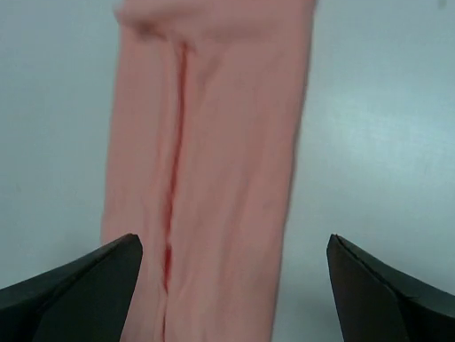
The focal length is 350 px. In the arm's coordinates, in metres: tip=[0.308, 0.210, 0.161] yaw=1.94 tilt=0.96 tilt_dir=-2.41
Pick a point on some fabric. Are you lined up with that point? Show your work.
Fabric: pixel (214, 57)
Going straight down, the gripper lands at: (326, 223)
Gap right in the image ≈ -0.108 m
Gap up in the image ≈ 0.153 m
Image right, in the arm's axes = (cos(yaw), sin(yaw)) = (cos(1.94), sin(1.94)) = (-0.361, 0.933)
Image up, in the arm's axes = (-sin(yaw), cos(yaw)) = (-0.933, -0.361)
Move = gap right × image right + gap up × image up = -0.108 × (-0.361, 0.933) + 0.153 × (-0.933, -0.361) = (-0.104, -0.156) m
New position = tip + move = (0.308, 0.210) + (-0.104, -0.156) = (0.204, 0.054) m
Distance to move = √((-0.104)² + (-0.156)²) = 0.187 m
Lined up (within 0.02 m)? 0.187 ≥ 0.02, so no
